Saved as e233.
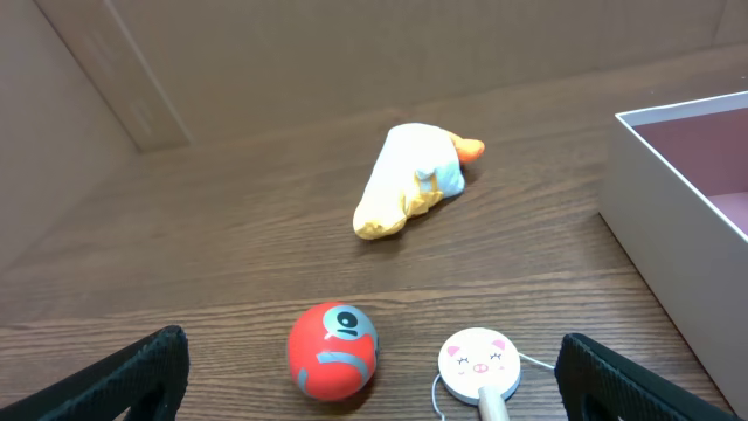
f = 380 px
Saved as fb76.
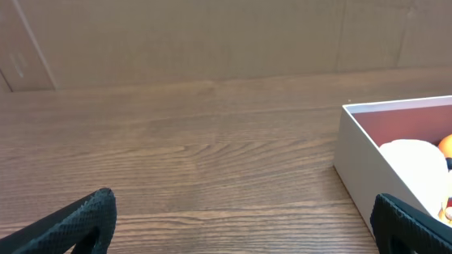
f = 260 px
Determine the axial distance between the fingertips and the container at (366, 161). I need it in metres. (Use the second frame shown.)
about 0.142 m
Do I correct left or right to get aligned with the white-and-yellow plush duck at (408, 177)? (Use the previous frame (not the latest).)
right
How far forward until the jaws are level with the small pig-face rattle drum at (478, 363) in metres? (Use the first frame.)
about 0.100 m
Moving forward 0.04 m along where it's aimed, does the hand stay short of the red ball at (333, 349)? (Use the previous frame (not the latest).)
yes
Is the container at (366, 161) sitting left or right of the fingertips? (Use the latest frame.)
right
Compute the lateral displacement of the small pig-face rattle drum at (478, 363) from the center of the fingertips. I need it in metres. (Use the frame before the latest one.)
right: 0.065 m
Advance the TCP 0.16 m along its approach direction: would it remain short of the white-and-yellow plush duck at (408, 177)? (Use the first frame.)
yes
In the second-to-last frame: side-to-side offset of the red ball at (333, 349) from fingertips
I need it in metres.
left: 0.024 m
